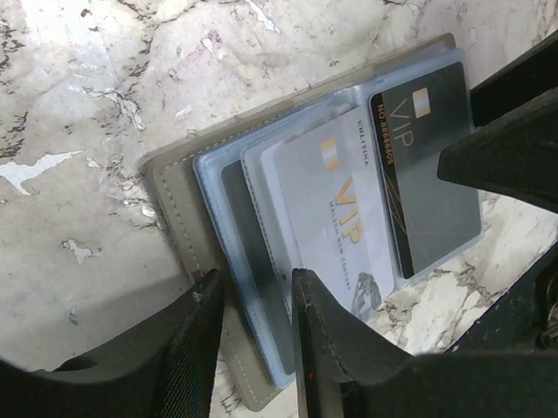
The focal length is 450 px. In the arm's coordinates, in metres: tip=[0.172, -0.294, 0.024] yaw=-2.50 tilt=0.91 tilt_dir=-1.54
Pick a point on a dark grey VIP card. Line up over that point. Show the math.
Dark grey VIP card: at (420, 113)
Going straight down, the gripper lands at: (251, 276)
Error right in the image ≈ 0.085 m
Error up in the image ≈ 0.057 m
Image right, in the arm's axes = (cos(yaw), sin(yaw)) = (cos(-2.50), sin(-2.50)) = (-0.801, -0.598)
Image up, in the arm's axes = (-sin(yaw), cos(yaw)) = (0.598, -0.801)
Move = error right * image right + error up * image up = 0.085 * (-0.801, -0.598) + 0.057 * (0.598, -0.801) = (-0.034, -0.096) m
Goal = tip + move = (0.172, -0.294) + (-0.034, -0.096) = (0.138, -0.390) m
Length of the move = sqrt((-0.034)^2 + (-0.096)^2) = 0.102 m
Lined up before the move (within 0.02 m)? 0.102 >= 0.02, so no
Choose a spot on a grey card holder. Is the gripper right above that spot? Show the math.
Grey card holder: at (169, 172)
Going straight down, the gripper lands at: (251, 276)
Error right in the image ≈ -0.023 m
Error up in the image ≈ 0.035 m
Image right, in the arm's axes = (cos(yaw), sin(yaw)) = (cos(-2.50), sin(-2.50)) = (-0.801, -0.598)
Image up, in the arm's axes = (-sin(yaw), cos(yaw)) = (0.598, -0.801)
Move = error right * image right + error up * image up = -0.023 * (-0.801, -0.598) + 0.035 * (0.598, -0.801) = (0.039, -0.014) m
Goal = tip + move = (0.172, -0.294) + (0.039, -0.014) = (0.211, -0.308) m
Length of the move = sqrt(0.039^2 + (-0.014)^2) = 0.041 m
Lined up (within 0.02 m)? 0.041 >= 0.02, so no
